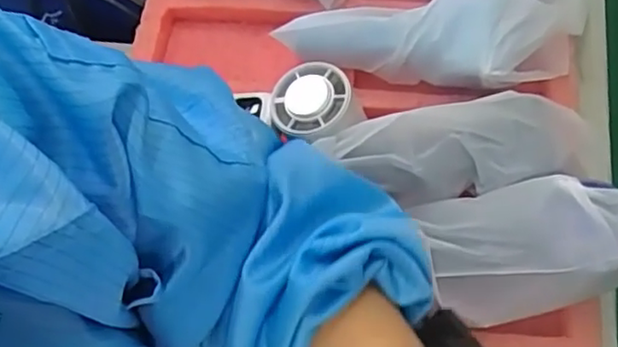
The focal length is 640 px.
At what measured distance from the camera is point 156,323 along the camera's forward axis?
13.56 inches

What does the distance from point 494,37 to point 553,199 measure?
0.392ft

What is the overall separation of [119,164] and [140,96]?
0.028m

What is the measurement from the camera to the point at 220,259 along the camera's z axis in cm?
31.9

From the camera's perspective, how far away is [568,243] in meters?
0.349

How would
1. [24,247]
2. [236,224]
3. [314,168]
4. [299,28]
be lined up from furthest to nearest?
1. [299,28]
2. [314,168]
3. [236,224]
4. [24,247]

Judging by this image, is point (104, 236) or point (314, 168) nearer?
point (104, 236)

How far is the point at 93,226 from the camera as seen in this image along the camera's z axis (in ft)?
0.770

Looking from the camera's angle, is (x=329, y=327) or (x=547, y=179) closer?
(x=329, y=327)

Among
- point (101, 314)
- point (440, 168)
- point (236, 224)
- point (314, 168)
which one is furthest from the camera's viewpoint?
point (440, 168)

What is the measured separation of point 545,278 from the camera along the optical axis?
355 millimetres

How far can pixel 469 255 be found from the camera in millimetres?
373

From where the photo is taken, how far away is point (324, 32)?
0.436m

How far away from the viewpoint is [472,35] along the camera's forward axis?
42.1 cm

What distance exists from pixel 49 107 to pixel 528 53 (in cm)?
30.8

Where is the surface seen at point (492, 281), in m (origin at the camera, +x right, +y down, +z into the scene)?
(0.105, 0.061, 0.368)

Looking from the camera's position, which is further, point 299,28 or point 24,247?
point 299,28

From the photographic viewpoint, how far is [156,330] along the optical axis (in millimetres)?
348

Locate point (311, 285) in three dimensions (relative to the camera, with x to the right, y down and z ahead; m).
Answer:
(0.001, 0.054, 0.314)

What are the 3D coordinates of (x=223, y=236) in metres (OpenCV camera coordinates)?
(-0.041, 0.030, 0.309)

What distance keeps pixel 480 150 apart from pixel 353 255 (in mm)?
125

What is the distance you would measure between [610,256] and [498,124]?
9.9 centimetres

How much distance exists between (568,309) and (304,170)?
17.7 cm
